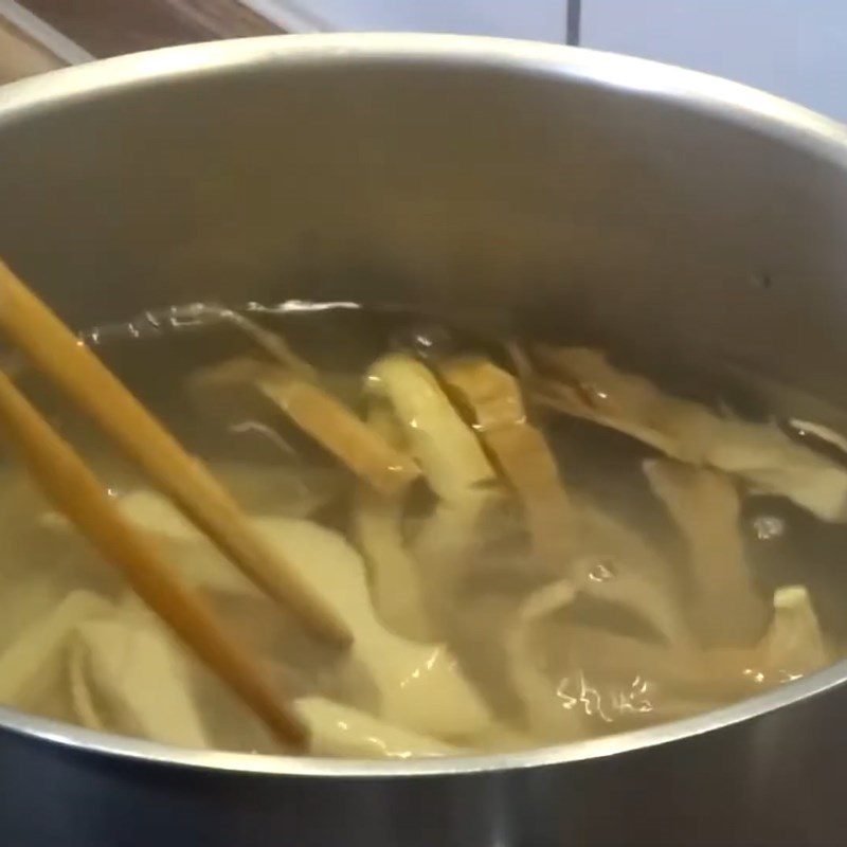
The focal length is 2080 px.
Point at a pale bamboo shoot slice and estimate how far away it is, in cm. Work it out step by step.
Location: (516, 453)
Edge pixels: (467, 360), (566, 568)
Span in the image = √((566 - 467)² + (568 - 360)²) = 230 px
True span ≈ 5.0 cm
Distance = focal length · true span / span in the image = 2080 · 5.0 / 230 = 45.2 cm
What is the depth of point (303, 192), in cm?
46.3
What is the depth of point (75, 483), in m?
0.347
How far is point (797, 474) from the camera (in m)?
0.451
